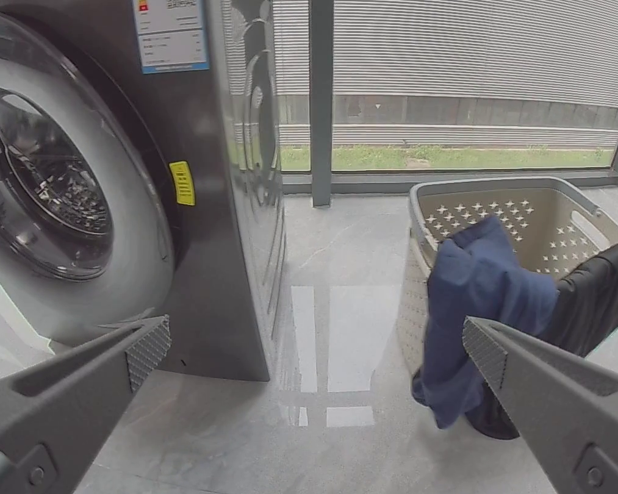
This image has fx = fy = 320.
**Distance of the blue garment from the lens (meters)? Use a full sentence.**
The camera sees the blue garment at a depth of 0.366 m.

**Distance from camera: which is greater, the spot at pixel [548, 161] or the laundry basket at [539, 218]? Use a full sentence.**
Out of the spot at pixel [548, 161] and the laundry basket at [539, 218], the one further from the camera is the spot at pixel [548, 161].

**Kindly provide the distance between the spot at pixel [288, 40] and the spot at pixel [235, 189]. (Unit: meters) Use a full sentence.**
The distance separating the spot at pixel [288, 40] and the spot at pixel [235, 189] is roughly 0.756 m.

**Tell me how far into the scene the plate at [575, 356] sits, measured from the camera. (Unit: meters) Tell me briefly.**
There isn't a plate in this view.

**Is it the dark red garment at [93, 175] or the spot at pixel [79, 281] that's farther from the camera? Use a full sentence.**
This image doesn't seem to have a dark red garment in it.

